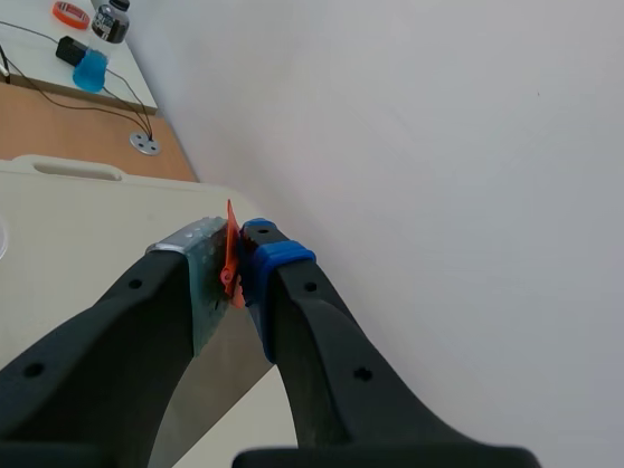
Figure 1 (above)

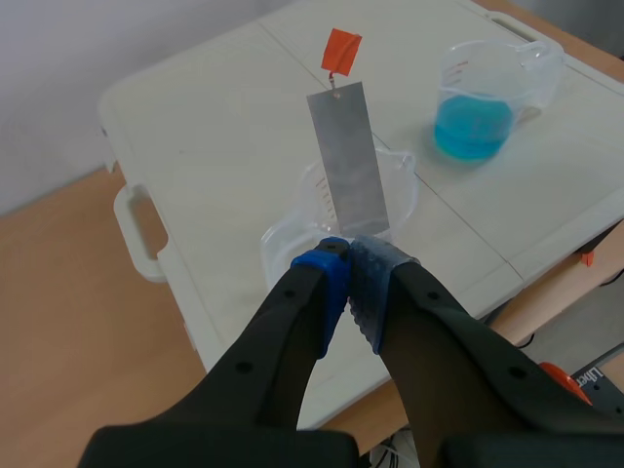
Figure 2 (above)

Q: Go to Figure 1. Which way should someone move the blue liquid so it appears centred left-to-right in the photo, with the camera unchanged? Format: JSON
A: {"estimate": "right"}
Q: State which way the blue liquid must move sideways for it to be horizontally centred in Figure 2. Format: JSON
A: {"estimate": "left"}
